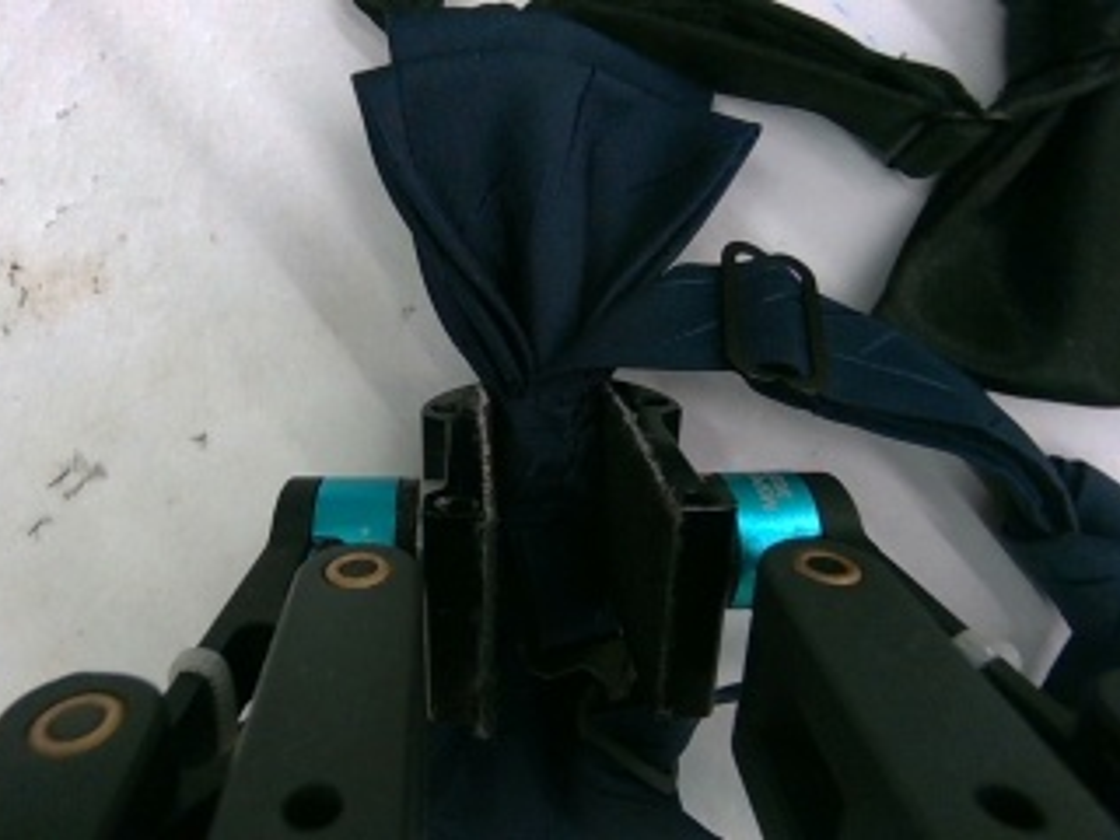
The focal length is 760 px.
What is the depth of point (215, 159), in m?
0.122
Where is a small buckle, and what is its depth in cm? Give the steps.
Pixel: (771, 344)
Edge pixels: (771, 258), (778, 384)
Apparent size = √((778 - 771)² + (384 - 258)²) = 126 px
Real size ≈ 1.4 cm
Depth = focal length × real size / apparent size = 760 × 1.4 / 126 = 8.4 cm
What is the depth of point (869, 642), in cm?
6.0
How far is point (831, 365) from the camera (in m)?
0.080
